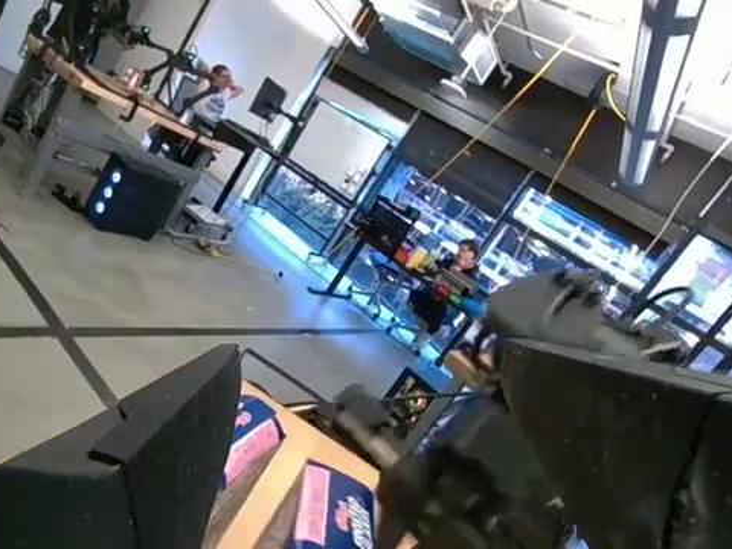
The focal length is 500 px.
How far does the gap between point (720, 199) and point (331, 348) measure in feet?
9.659

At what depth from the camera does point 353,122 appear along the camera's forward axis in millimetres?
4292

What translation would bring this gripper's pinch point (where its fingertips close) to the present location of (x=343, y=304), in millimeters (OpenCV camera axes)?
(-196, 231, 4076)

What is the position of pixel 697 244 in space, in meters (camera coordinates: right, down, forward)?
(2.346, -0.211, 3.685)

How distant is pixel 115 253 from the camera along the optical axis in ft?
8.081

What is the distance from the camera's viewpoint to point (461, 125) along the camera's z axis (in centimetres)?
416.6

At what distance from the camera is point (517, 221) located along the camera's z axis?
4006 millimetres

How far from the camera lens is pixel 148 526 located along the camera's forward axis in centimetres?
6.3

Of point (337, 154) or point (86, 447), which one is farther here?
point (337, 154)

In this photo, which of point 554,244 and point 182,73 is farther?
point 554,244

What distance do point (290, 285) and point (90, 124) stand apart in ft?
5.788

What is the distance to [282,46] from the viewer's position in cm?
410.4

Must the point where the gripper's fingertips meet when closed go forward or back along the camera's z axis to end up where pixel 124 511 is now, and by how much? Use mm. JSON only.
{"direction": "back", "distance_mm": 52}

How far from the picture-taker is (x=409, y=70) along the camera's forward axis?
4.300 m

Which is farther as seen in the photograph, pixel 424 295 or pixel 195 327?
pixel 424 295

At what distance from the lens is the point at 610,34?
3240 mm

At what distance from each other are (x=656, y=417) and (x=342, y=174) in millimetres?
4307

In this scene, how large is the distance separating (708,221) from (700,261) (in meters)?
0.288

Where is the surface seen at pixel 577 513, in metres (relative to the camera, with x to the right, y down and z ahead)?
(0.034, 0.039, 0.082)

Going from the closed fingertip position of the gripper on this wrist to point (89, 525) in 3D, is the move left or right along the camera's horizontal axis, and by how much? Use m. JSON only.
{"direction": "left", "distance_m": 0.031}

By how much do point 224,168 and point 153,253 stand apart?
1.253 metres

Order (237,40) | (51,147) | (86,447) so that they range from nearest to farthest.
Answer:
(86,447) → (51,147) → (237,40)

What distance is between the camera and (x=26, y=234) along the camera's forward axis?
83.07 inches

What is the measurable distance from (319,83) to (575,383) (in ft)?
15.606

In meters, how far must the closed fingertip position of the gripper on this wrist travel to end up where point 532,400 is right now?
0.034

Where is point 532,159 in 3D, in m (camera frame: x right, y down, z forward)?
(1.308, -0.910, 4.016)

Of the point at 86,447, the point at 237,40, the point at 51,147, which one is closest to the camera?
the point at 86,447
